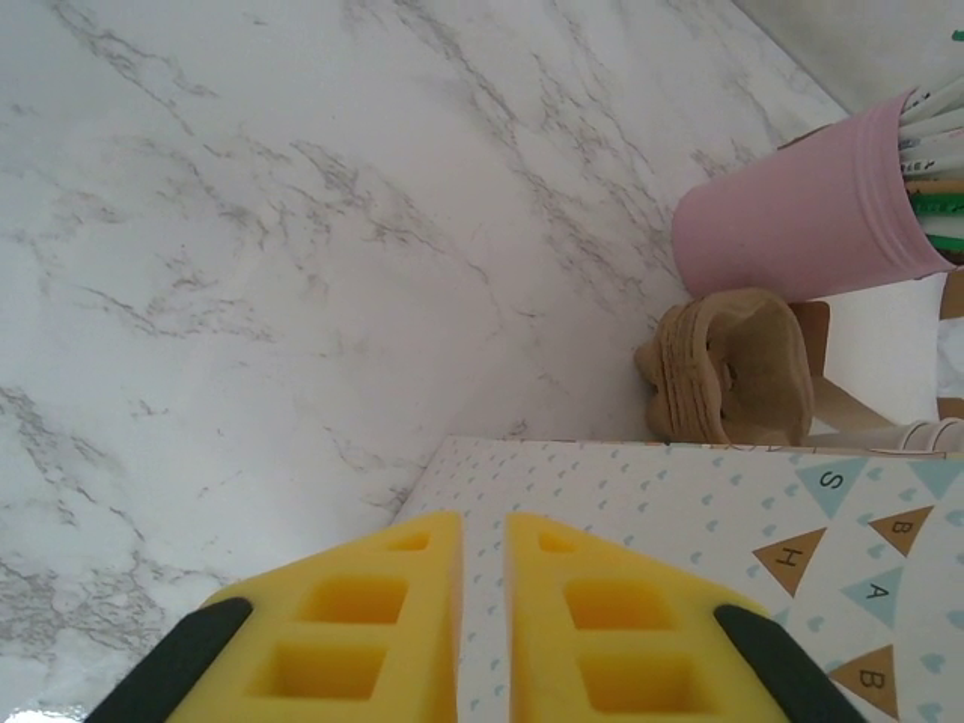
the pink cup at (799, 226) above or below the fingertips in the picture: Above.
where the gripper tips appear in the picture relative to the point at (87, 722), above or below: Above.
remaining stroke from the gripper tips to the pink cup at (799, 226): 287 mm.
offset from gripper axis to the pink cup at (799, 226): Right: 189 mm; down: 30 mm.
